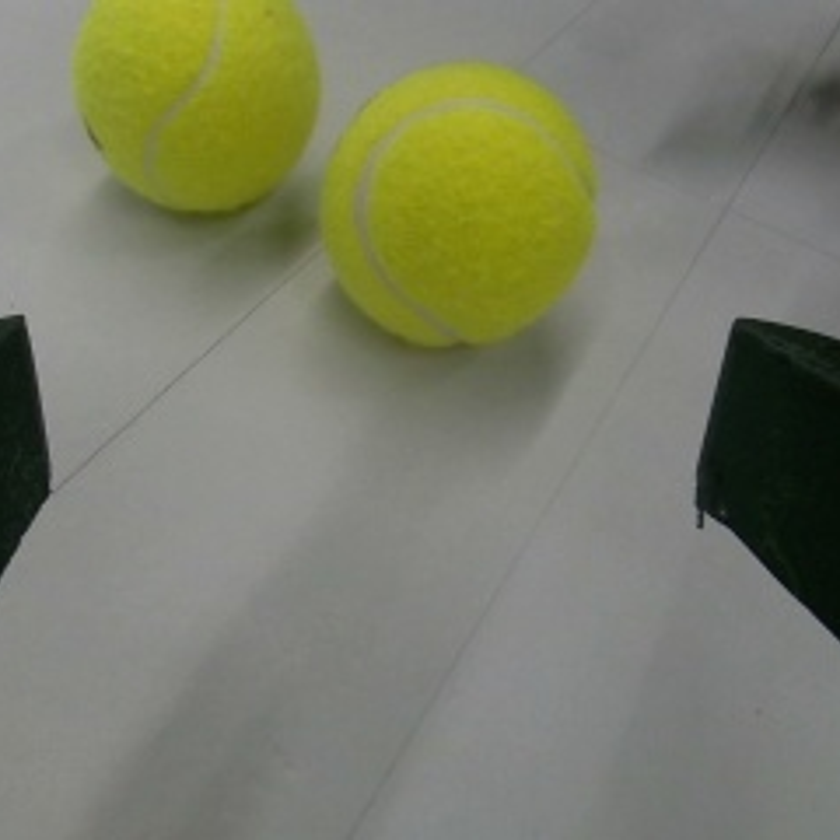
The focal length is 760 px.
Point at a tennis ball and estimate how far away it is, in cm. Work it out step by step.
Location: (463, 180)
Opposite edges: (460, 64), (460, 344)
Size in pixels = 344 − 64 = 280 px
Real size ≈ 6.2 cm
Distance from the camera = focal length × real size / size in pixels = 760 × 6.2 / 280 = 16.8 cm
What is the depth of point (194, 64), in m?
0.178
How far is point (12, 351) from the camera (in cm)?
9.0
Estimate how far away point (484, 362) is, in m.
0.203
